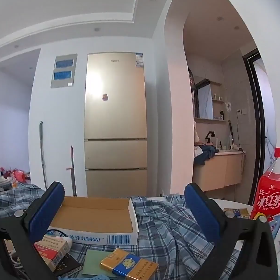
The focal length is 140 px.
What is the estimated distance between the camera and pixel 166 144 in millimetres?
1446

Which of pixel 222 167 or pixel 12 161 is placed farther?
pixel 12 161

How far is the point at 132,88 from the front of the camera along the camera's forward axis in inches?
45.75

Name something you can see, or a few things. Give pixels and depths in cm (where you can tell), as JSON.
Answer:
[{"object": "green card", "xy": [96, 262], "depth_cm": 17.1}, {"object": "gold fridge", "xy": [114, 125], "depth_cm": 113.5}, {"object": "orange-and-blue pack", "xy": [130, 267]}, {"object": "box", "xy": [96, 216], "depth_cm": 36.0}, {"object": "red-and-white pack", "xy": [54, 248], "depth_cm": 15.0}, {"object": "red ice tea bottle", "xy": [272, 191]}]

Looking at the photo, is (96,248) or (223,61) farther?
(223,61)

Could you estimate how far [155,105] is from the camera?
173.7 cm

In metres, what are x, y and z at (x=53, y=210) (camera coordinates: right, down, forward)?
(-0.057, 0.048, 0.074)

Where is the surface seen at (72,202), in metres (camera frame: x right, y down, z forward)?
(-0.213, 0.204, 0.391)

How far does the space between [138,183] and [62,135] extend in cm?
107.2

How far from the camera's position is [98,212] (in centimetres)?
38.1

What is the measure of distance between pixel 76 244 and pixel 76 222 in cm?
9.3

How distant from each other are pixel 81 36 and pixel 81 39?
5.3 centimetres

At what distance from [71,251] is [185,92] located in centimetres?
145.1

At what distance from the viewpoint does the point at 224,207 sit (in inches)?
15.35

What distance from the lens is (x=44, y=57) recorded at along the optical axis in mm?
1459

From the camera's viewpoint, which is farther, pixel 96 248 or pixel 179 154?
pixel 179 154

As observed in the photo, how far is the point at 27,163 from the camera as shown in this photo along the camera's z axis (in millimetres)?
2690

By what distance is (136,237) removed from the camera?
0.808 feet
